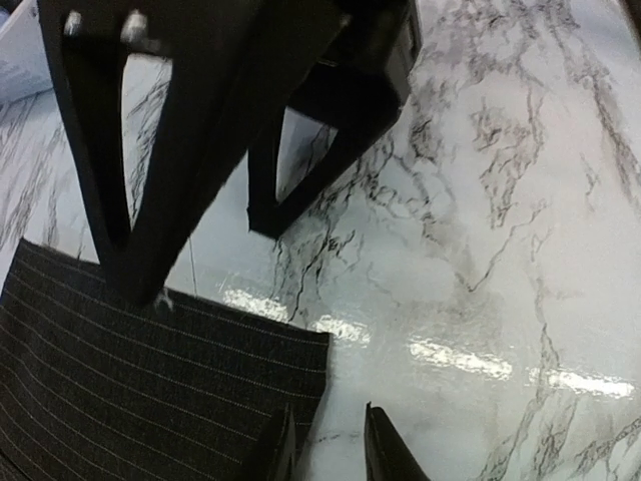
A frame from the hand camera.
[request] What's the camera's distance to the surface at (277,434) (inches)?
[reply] Somewhere near 3.0 in.
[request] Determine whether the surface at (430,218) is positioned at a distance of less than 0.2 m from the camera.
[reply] Yes.
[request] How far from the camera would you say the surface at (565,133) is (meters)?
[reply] It's about 0.148 m away.
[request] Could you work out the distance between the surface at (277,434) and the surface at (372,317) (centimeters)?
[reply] 7.8 cm or so.
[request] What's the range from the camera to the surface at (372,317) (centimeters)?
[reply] 14.5 cm.
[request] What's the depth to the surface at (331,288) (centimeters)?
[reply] Somewhere near 15.2 cm.
